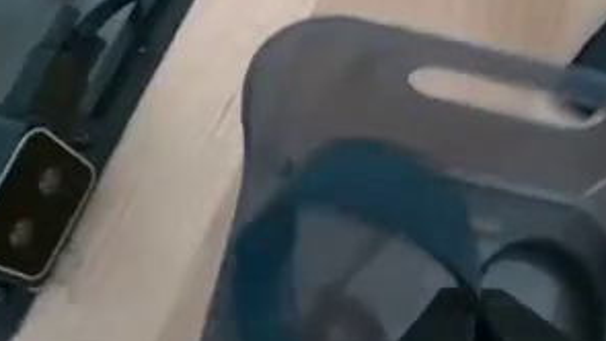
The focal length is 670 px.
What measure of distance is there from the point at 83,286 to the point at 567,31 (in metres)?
0.21

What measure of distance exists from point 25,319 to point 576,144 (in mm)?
200

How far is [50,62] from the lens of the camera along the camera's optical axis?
227 mm

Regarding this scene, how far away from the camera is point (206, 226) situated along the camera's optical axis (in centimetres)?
24.4

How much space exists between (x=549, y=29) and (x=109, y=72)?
6.74 inches

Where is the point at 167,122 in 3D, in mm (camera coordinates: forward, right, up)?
(258, -49, 17)

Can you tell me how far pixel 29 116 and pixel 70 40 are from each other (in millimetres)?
35

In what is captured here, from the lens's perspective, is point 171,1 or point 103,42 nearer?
point 103,42

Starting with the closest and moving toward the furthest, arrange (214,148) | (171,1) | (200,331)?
1. (200,331)
2. (214,148)
3. (171,1)

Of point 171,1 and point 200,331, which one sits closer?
point 200,331

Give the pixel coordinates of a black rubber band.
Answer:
(339, 181)

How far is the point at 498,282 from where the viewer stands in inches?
8.98

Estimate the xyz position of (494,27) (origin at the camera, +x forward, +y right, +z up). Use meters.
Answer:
(0.261, 0.076, 0.057)

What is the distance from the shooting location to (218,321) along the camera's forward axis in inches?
9.16

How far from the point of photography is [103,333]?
235 mm

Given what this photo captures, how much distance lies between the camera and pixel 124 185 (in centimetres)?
25.1

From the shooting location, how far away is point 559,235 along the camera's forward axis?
231 millimetres

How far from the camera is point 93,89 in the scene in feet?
0.86
